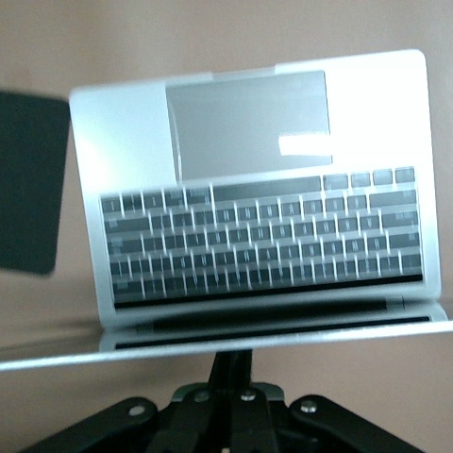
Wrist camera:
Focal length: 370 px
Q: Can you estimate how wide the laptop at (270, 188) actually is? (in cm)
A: 20.6
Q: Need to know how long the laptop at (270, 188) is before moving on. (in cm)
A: 30.3
